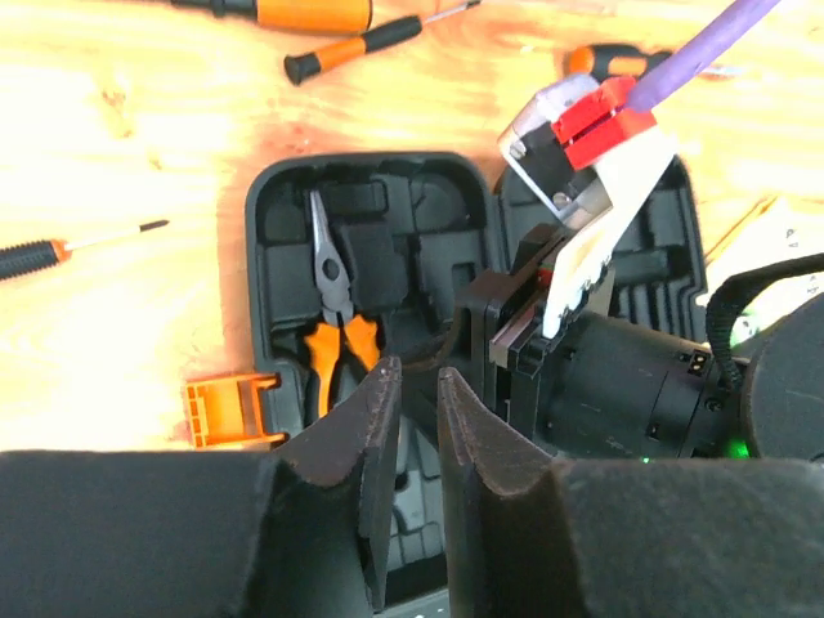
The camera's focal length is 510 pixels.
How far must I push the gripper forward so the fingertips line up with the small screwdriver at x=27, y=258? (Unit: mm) Around 79 mm forward.
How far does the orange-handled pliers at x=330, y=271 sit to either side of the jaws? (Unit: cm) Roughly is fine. Roughly 5 cm to the left.
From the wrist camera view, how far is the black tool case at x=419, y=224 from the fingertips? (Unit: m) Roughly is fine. The black tool case at x=419, y=224 is 0.18 m away.
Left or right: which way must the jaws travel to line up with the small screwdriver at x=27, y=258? Left, as far as I can tell.
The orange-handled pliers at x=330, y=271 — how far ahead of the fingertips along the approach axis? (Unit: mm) Roughly 113 mm.
